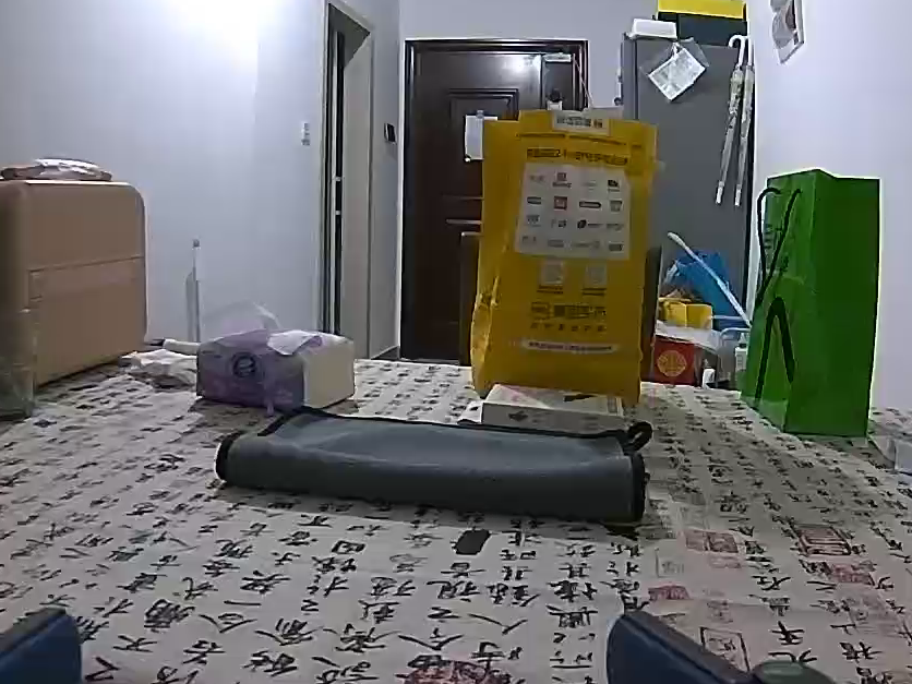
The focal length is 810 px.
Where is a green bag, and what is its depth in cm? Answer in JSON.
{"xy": [814, 315], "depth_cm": 71.6}
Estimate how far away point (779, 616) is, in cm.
37.1
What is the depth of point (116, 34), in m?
3.184
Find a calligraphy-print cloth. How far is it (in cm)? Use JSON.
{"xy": [292, 666], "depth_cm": 33.9}
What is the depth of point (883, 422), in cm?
78.7
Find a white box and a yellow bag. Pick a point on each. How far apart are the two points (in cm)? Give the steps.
White box: at (541, 409), depth ≈ 73.1 cm
Yellow bag: at (565, 178), depth ≈ 77.0 cm
Offset across the image ≈ 23.7 cm
Depth offset = 77.0 - 73.1 = 3.9 cm
Straight-line distance = √(offset across the image² + depth offset²) = √(23.7² + 3.9²) = 24.0 cm
